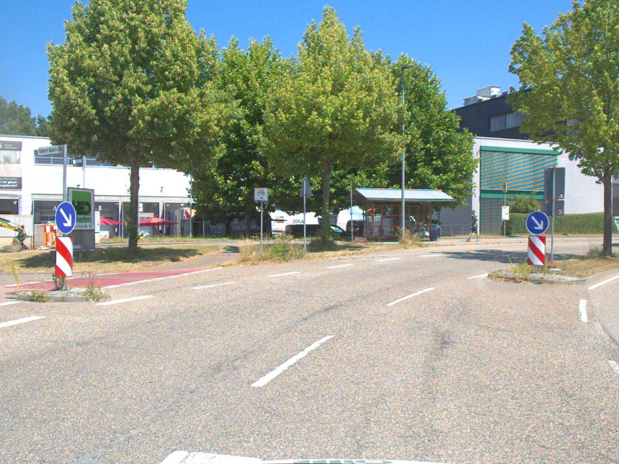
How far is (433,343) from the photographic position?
8.32 m

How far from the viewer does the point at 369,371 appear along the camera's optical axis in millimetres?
6681

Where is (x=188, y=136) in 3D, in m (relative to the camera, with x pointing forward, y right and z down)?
(20.91, -4.04, -3.06)

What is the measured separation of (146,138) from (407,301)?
12.2 metres

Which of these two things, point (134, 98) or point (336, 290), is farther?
point (134, 98)

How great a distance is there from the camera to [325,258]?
21.3 metres

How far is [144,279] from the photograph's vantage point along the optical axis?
1646 cm

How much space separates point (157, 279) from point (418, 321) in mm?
8654

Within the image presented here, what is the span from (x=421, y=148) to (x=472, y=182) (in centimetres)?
1045

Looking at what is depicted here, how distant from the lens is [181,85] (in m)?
21.0

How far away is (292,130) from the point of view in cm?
2368

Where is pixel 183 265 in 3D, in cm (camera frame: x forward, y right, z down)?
(2155, -435, 110)

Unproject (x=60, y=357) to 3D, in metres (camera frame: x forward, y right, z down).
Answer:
(6.93, -2.76, 1.32)

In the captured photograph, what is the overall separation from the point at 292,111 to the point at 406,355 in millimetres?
17012

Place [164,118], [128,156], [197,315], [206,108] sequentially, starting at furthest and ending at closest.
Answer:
[206,108]
[128,156]
[164,118]
[197,315]

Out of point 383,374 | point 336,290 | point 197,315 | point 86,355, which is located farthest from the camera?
point 336,290

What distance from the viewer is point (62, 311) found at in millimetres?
10115

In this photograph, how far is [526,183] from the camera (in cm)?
4813

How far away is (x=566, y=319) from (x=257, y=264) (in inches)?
458

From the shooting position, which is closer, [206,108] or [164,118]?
[164,118]

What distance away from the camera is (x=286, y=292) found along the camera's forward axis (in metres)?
13.2

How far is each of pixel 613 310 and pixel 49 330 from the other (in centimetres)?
966

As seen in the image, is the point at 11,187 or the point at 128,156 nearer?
the point at 128,156
